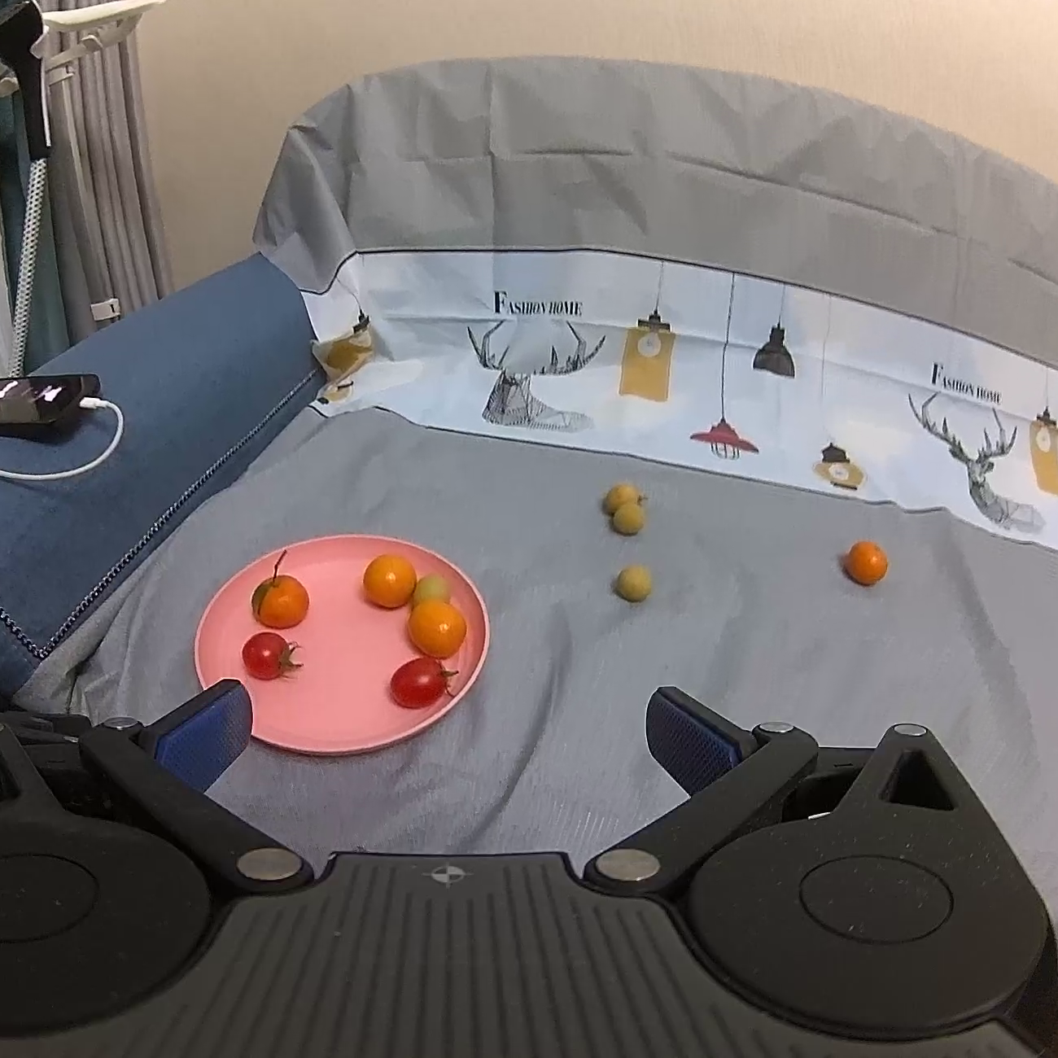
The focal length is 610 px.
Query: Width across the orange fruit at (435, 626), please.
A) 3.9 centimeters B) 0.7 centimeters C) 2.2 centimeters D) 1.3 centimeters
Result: A
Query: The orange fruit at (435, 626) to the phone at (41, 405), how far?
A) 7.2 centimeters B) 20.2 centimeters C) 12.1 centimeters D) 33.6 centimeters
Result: D
